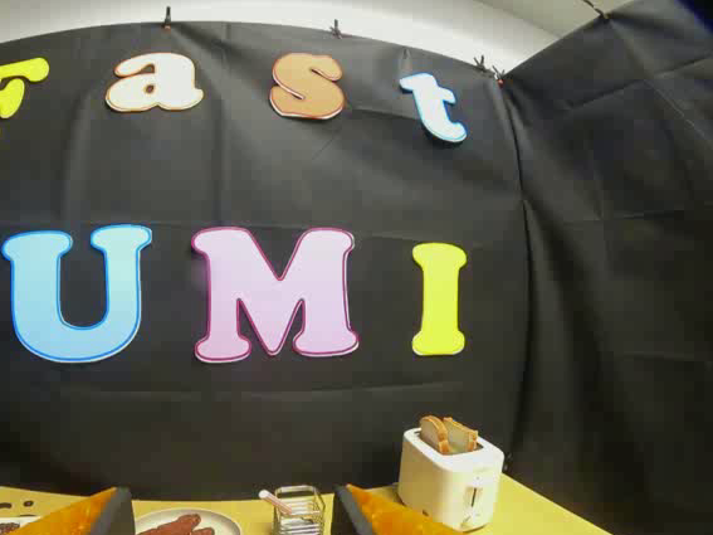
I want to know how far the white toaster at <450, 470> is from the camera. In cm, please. 54.4 centimetres
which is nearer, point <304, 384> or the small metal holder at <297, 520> the small metal holder at <297, 520>
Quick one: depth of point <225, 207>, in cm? 80.5 centimetres
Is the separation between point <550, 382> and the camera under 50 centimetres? no
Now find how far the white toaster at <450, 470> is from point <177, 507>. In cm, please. 47.7 centimetres
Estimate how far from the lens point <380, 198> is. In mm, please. 966 millimetres
